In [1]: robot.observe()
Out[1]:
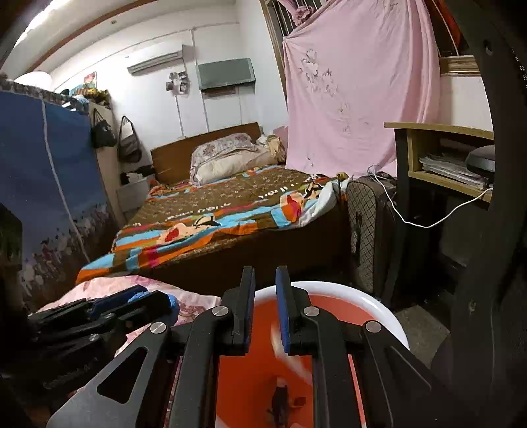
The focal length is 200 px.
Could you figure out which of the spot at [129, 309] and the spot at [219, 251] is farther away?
The spot at [219, 251].
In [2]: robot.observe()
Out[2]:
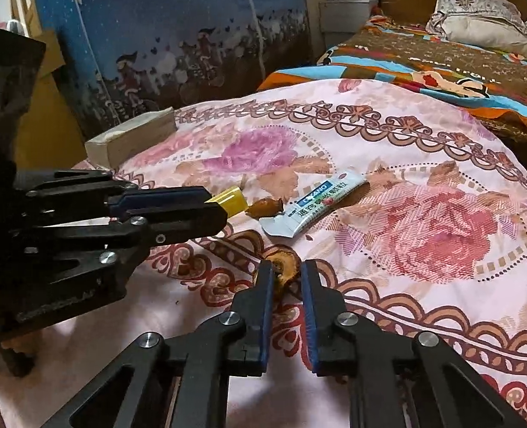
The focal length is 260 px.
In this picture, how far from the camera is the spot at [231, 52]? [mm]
About 981 mm.
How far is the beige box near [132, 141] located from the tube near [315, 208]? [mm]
About 271 mm.
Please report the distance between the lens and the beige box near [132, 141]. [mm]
About 311 mm.
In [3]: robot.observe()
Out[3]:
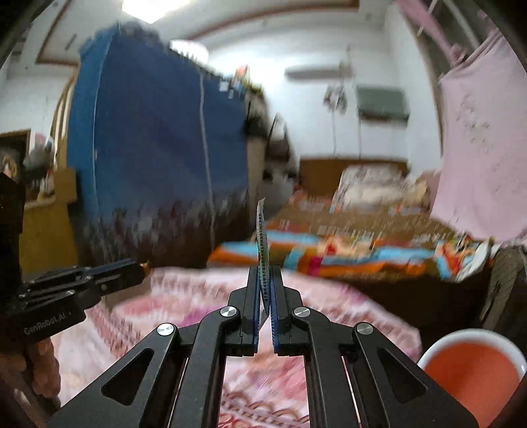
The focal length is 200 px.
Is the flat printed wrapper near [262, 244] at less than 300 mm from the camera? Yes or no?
Yes.
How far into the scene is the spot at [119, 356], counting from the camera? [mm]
About 161 mm.
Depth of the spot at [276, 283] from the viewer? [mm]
About 98 mm.
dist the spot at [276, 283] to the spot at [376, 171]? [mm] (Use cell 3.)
About 2187 mm.
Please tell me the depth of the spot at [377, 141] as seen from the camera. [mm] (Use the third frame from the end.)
About 861 mm.
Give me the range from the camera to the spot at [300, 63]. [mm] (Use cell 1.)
About 1222 mm.
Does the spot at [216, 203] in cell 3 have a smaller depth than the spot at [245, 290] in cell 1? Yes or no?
No.
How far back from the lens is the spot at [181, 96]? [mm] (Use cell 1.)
About 2119 mm.
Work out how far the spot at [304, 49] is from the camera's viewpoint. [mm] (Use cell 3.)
About 2115 mm.
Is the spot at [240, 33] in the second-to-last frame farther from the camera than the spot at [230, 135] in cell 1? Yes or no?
No.
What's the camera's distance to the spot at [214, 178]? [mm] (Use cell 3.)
About 1400 mm.
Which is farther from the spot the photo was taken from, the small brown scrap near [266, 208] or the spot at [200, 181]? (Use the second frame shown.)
The spot at [200, 181].
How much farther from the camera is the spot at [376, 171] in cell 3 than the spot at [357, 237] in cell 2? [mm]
1692 mm.
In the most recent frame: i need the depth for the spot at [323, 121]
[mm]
About 2323 mm.
